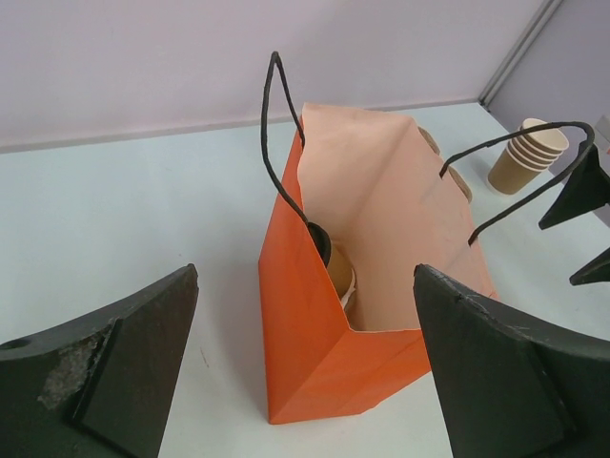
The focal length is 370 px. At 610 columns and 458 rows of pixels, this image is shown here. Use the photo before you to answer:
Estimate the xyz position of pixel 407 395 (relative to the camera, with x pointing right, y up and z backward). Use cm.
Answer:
(12.4, -20.4, -46.3)

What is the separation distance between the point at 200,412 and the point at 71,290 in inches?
8.35

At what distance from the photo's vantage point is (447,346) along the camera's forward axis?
11.5 centimetres

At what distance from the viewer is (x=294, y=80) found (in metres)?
0.701

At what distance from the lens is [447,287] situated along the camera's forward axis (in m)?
0.117

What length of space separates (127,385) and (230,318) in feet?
1.262

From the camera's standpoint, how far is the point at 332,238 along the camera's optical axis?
0.507m

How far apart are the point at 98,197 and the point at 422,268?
0.520 m

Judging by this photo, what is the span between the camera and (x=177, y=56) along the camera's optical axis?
566 mm

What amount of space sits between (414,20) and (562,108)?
0.452 metres

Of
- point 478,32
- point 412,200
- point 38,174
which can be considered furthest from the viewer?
point 478,32

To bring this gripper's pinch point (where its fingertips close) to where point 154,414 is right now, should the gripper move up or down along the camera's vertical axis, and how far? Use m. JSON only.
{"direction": "down", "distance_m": 0.036}

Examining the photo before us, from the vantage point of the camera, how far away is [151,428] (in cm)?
10.6

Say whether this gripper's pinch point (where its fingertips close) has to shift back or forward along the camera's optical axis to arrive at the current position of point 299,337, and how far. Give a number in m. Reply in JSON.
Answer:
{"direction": "forward", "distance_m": 0.145}

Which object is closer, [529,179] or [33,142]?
[33,142]

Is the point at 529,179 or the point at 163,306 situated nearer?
the point at 163,306

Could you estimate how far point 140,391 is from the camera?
0.328 feet

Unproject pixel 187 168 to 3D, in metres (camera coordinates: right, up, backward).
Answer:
(-0.196, 0.103, -0.601)

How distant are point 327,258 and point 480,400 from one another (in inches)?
12.63

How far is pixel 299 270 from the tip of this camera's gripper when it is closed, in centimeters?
13.7

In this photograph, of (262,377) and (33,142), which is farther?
(33,142)

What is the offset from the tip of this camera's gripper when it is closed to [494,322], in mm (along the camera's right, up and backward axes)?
(47, -4, 60)

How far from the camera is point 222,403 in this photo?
1.337ft

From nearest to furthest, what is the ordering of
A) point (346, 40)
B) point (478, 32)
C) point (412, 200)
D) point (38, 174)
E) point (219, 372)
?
point (412, 200) < point (219, 372) < point (38, 174) < point (346, 40) < point (478, 32)

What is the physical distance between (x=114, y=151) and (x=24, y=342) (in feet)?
1.920

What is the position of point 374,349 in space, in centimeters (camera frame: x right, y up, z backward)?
(4.3, -7.7, -24.2)

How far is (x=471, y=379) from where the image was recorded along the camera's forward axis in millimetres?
99
